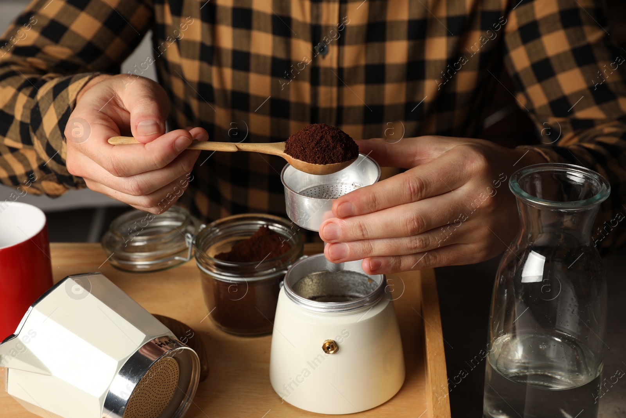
Operator: Along the viewing direction, how far away is the glass jar lid? Use a full sentence.
Robot: The depth of the glass jar lid is 23.9 inches.
Operator: Distance of the wooden spoon at (253, 148) relative to the glass jar at (243, 281)? Use a full sentence.
Robot: The wooden spoon at (253, 148) lies at a distance from the glass jar at (243, 281) of about 3.6 inches.
Operator: Tell me how far it is between the glass jar lid at (150, 240) and the metal filter funnel at (323, 190). Use a full sentence.
Robot: Measured point to point, the glass jar lid at (150, 240) and the metal filter funnel at (323, 190) are 6.2 inches apart.
Operator: Is the metal filter funnel more distant from the camera than 40 inches?
Robot: Nope
Operator: Which of the surface at (543, 261) or the surface at (477, 334) is the shorter distance from the camera? Use a full sentence.
Robot: Between the surface at (477, 334) and the surface at (543, 261), the nearer to the camera turns out to be the surface at (543, 261).
